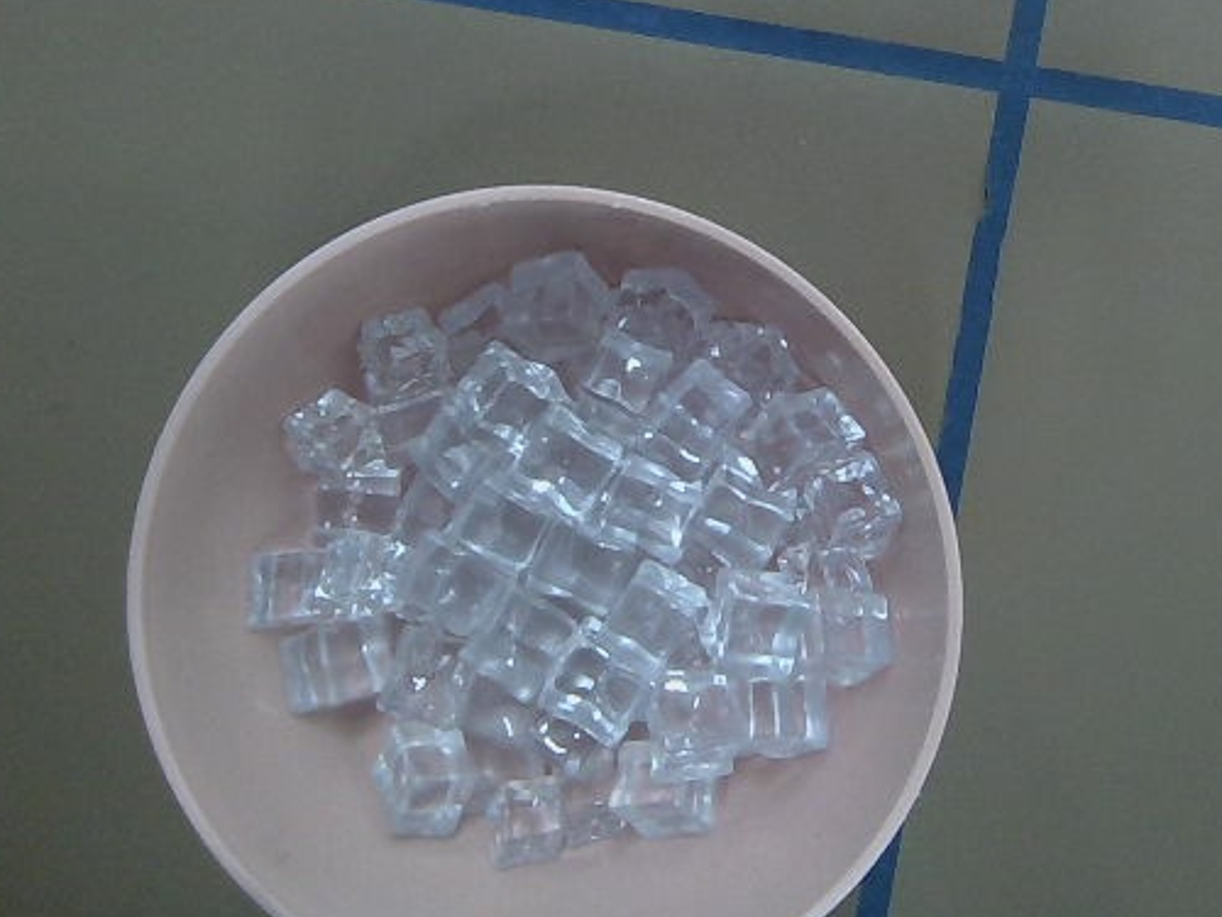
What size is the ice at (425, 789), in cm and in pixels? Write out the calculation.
Actual span ≈ 3.0 cm
Opposite edges: (425, 725), (425, 835)
Span in the image = 835 - 725 = 110 px
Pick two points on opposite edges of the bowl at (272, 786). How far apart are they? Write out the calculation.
Actual span ≈ 19.9 cm
Opposite edges: (130, 556), (956, 556)
Span in the image = 956 - 130 = 826 px
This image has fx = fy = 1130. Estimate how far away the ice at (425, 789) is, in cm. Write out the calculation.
Distance from the camera = focal length × actual span / span in the image = 1130 × 3.0 / 110 = 30.8 cm
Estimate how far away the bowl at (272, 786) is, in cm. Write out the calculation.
Distance from the camera = focal length × actual span / span in the image = 1130 × 19.9 / 826 = 27.2 cm
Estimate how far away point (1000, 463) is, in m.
0.364
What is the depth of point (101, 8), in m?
0.368
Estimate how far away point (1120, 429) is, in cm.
36.3
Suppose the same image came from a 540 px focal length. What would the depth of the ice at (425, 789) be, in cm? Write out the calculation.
Distance from the camera = focal length × actual span / span in the image = 540 × 3.0 / 110 = 14.7 cm
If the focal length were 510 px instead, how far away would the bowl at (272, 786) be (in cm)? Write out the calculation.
Distance from the camera = focal length × actual span / span in the image = 510 × 19.9 / 826 = 12.3 cm
